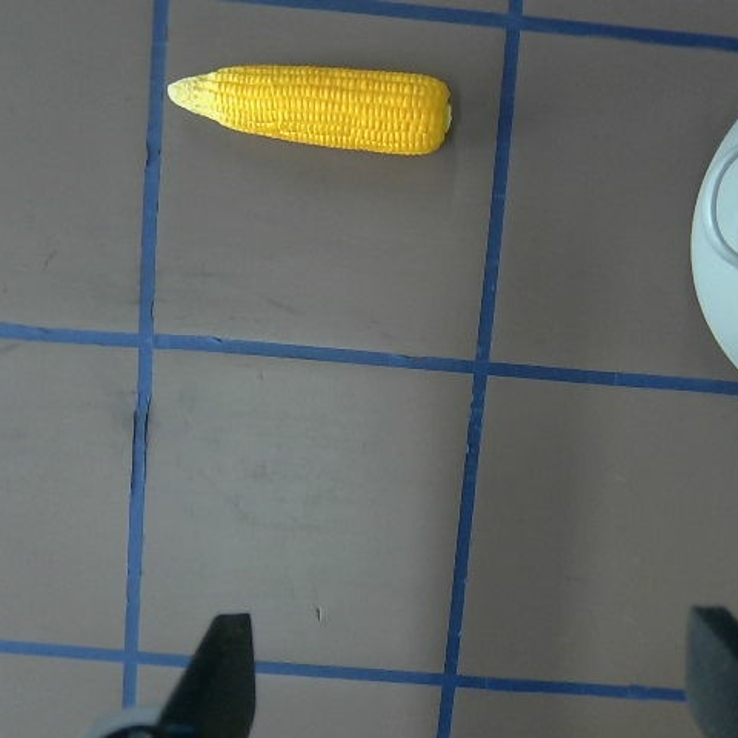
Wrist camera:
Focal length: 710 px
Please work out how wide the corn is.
Roughly 1.8 in.
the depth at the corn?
Roughly 17.6 in.
